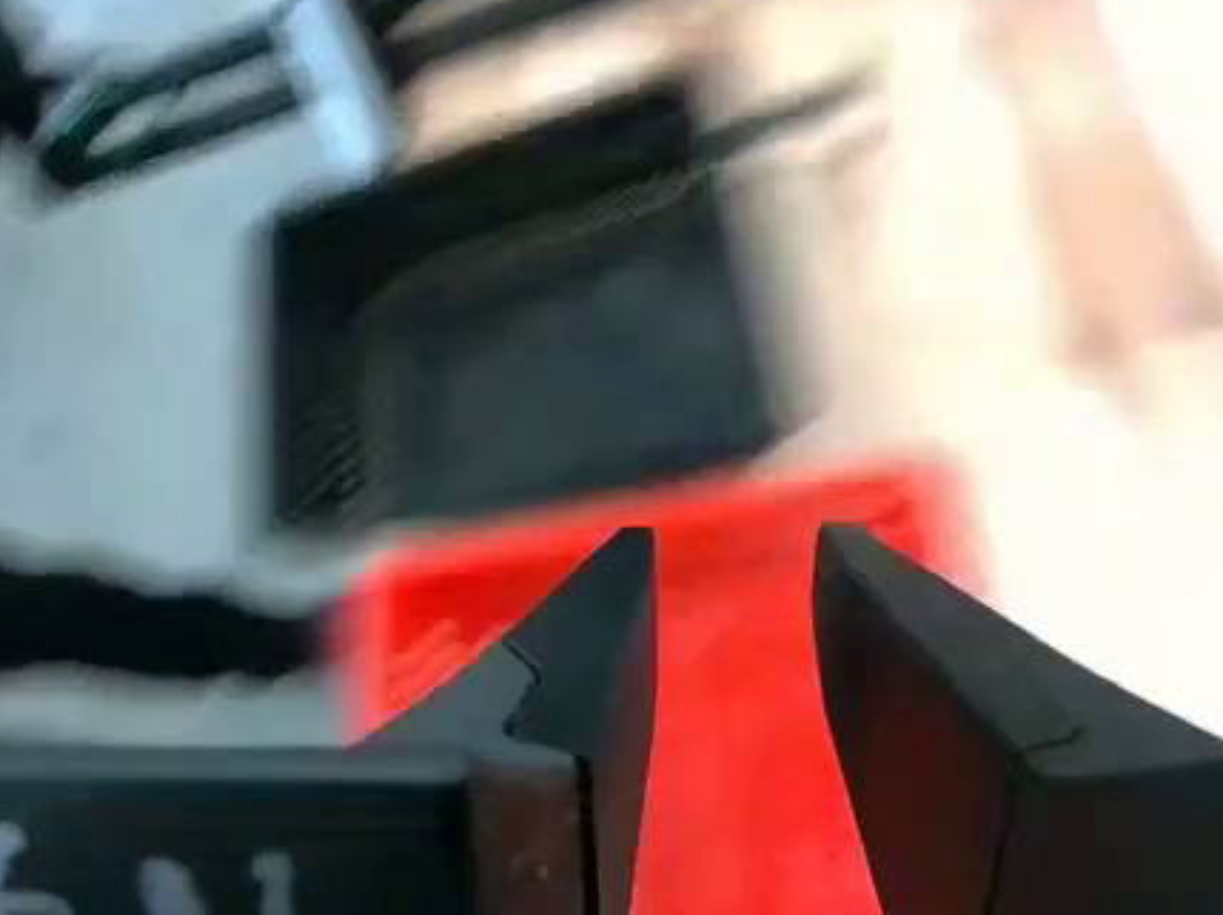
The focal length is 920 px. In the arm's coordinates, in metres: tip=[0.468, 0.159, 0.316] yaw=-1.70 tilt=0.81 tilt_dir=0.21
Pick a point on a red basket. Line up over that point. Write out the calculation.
Red basket: at (471, 571)
Where the gripper would land: (920, 722)
Offset right in the image: about -0.097 m
Offset up in the image: about 0.028 m
Image right, in the arm's axes = (cos(yaw), sin(yaw)) = (cos(-1.70), sin(-1.70)) = (-0.129, -0.992)
Image up, in the arm's axes = (-sin(yaw), cos(yaw)) = (0.992, -0.129)
Move = offset right * image right + offset up * image up = -0.097 * (-0.129, -0.992) + 0.028 * (0.992, -0.129) = (0.040, 0.093) m
Target = tip + move = (0.468, 0.159) + (0.040, 0.093) = (0.508, 0.252) m
Length of the move = sqrt(0.040^2 + 0.093^2) = 0.101 m
Already lined up (within 0.02 m)? 0.101 >= 0.02, so no
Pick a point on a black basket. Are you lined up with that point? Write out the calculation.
Black basket: at (514, 363)
Where the gripper would land: (920, 722)
Offset right in the image: about -0.102 m
Offset up in the image: about 0.100 m
Image right, in the arm's axes = (cos(yaw), sin(yaw)) = (cos(-1.70), sin(-1.70)) = (-0.129, -0.992)
Image up, in the arm's axes = (-sin(yaw), cos(yaw)) = (0.992, -0.129)
Move = offset right * image right + offset up * image up = -0.102 * (-0.129, -0.992) + 0.100 * (0.992, -0.129) = (0.112, 0.088) m
Target = tip + move = (0.468, 0.159) + (0.112, 0.088) = (0.580, 0.247) m
Length of the move = sqrt(0.112^2 + 0.088^2) = 0.142 m
Lined up (within 0.02 m)? 0.142 >= 0.02, so no
